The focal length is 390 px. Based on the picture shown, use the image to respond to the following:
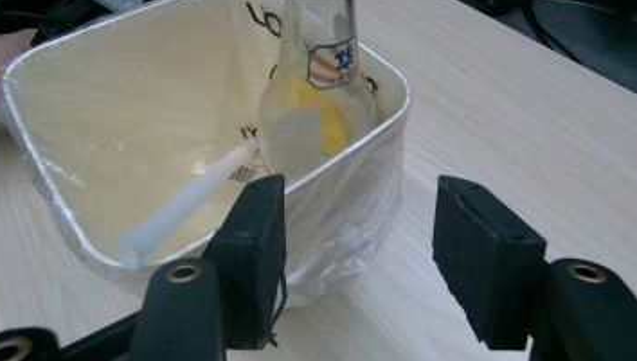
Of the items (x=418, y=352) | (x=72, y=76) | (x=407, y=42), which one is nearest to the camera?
(x=72, y=76)

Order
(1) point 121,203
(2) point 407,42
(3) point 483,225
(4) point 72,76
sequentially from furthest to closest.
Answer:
(2) point 407,42 > (4) point 72,76 > (1) point 121,203 > (3) point 483,225

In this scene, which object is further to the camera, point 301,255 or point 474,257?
point 301,255

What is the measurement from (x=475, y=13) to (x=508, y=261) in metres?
0.51

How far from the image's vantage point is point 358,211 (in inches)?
7.85

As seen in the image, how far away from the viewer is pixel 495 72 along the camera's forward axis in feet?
1.38

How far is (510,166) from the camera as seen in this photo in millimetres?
342

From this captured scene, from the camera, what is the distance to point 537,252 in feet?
0.23

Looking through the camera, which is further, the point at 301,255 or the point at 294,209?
the point at 301,255

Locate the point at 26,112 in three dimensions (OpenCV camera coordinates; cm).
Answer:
(-13.3, -3.1, 18.0)

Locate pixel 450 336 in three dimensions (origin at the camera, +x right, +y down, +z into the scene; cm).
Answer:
(8.8, 10.4, 25.6)

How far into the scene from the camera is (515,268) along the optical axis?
7.1 centimetres

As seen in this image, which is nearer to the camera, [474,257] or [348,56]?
[474,257]

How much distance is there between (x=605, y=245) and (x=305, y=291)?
0.25 metres

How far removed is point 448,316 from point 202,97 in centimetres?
23.4

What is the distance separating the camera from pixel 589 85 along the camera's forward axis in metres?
0.41

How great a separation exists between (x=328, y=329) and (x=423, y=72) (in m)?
0.29

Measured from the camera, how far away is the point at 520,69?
426 mm

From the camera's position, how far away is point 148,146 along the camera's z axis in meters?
0.28

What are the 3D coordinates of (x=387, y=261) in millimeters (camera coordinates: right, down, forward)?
(51, 60, 288)

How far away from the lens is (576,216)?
0.31 metres

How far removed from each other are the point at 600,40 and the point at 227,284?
1948 millimetres

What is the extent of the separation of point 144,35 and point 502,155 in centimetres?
30.1
